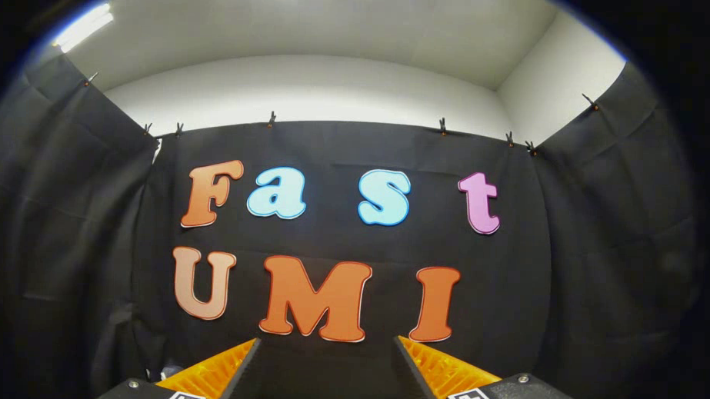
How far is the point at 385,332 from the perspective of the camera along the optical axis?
0.71 metres

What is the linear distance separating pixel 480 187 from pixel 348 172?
1.734 feet

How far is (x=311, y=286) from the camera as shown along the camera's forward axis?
30.78 inches

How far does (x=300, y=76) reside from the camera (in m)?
1.71

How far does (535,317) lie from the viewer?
0.70 meters

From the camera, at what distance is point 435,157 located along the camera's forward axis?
39.09 inches

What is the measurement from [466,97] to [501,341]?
1.99 meters

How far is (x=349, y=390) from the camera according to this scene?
0.62 meters

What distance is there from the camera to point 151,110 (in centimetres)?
151.0

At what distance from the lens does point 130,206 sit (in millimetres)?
904

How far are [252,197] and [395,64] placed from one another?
1.85 meters

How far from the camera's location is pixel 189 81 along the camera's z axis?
5.428 ft

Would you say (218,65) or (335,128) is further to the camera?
(218,65)

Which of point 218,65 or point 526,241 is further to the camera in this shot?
point 218,65

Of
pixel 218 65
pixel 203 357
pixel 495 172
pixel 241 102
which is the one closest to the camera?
pixel 203 357

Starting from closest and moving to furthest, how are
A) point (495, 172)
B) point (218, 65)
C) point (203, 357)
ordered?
point (203, 357)
point (495, 172)
point (218, 65)

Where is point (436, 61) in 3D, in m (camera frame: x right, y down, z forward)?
(0.741, -1.433, 1.830)

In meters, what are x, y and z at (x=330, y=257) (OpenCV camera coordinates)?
(-0.082, 0.225, 0.825)

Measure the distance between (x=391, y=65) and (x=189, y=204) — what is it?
77.52 inches

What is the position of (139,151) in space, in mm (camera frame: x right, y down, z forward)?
(-1200, -385, 1034)

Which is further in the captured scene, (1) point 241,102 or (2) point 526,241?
(1) point 241,102

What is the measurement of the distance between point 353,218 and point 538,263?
0.78 metres

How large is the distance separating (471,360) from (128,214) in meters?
1.68
